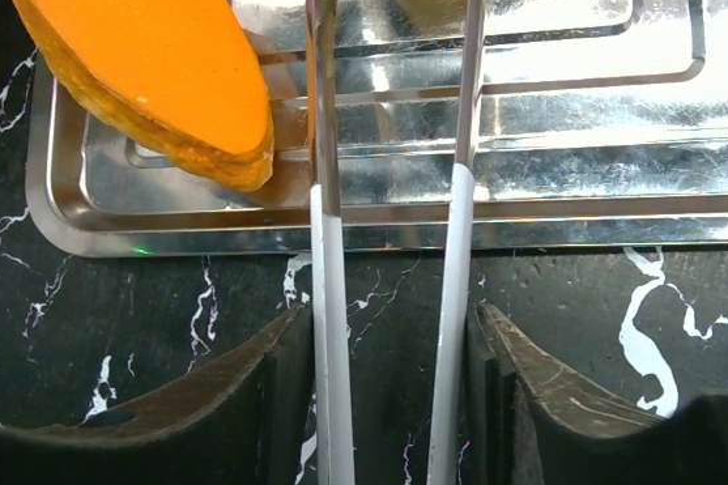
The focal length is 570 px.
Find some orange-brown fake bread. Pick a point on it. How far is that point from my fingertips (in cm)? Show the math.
Where the fingertips would meet: at (390, 317), depth ≈ 14.9 cm
Orange-brown fake bread: at (126, 13), depth ≈ 20.1 cm
Forward = object depth − fingertip depth = 20.1 − 14.9 = 5.2 cm
Right of the fingertips ≈ -9.8 cm
Down from the fingertips ≈ -10.2 cm
Straight-line distance = √(forward² + right² + down²) = √(5.2² + (-9.8)² + (-10.2)²) = 15.1 cm
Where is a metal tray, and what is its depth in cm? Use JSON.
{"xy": [695, 115], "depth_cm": 21.2}
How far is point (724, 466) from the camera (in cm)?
3.6
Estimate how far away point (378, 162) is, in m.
0.23
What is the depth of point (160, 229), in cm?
24.0
